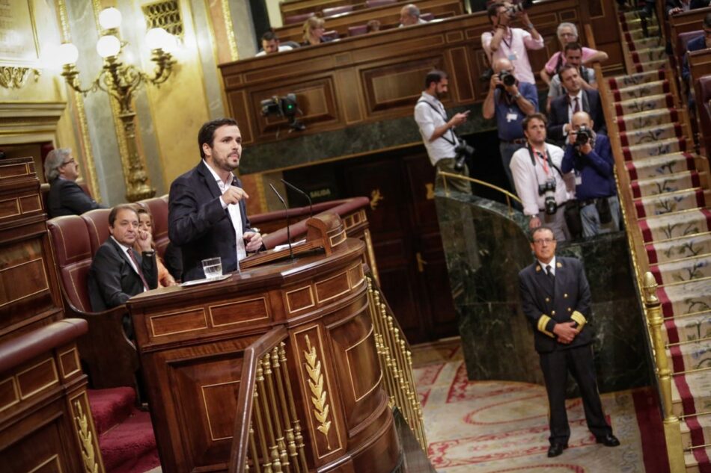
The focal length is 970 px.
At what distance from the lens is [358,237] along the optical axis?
6922 mm

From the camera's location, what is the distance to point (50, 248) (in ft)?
10.9

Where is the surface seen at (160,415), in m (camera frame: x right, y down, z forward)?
(-0.68, 0.63, 3.40)

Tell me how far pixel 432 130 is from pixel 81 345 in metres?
3.87

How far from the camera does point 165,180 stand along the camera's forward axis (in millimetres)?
9945

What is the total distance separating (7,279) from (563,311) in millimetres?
3603

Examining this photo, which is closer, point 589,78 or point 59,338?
point 59,338

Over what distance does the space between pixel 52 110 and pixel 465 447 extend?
5218 millimetres

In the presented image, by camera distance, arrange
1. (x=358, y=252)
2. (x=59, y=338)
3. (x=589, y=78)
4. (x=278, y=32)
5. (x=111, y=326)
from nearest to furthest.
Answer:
(x=59, y=338) < (x=358, y=252) < (x=111, y=326) < (x=589, y=78) < (x=278, y=32)

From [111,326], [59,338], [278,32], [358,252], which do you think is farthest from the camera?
[278,32]

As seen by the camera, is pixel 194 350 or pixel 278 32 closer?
pixel 194 350

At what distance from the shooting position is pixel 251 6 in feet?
33.9

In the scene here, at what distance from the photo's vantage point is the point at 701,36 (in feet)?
22.4

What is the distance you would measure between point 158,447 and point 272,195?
6.12 metres

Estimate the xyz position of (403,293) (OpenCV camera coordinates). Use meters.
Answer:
(0.50, 0.59, 10.06)

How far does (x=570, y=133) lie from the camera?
6.49 m

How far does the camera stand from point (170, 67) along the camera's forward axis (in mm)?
9664

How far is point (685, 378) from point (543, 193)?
1.70 metres

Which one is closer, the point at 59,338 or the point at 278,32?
the point at 59,338

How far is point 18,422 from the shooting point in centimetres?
275

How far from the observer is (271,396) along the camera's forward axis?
10.5 feet

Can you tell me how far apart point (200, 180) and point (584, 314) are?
9.69 ft

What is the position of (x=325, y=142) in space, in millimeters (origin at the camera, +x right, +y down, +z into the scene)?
(-271, -866, 8930)
